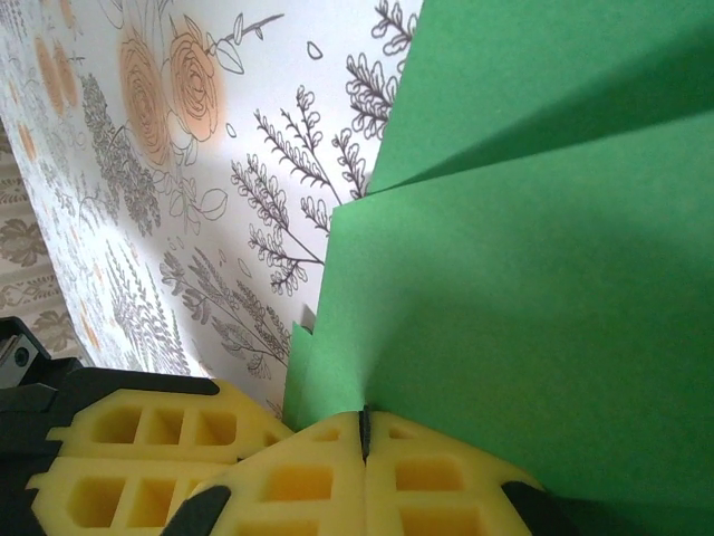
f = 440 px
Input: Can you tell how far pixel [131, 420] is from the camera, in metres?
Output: approx. 0.113 metres
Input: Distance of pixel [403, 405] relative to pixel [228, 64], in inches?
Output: approx. 3.2 inches
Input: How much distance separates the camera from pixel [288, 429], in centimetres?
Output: approx. 12.0 centimetres
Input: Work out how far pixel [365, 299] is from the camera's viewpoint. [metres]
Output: approx. 0.080 metres
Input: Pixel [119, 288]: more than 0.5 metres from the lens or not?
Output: no
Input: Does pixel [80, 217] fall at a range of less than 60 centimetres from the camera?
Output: yes
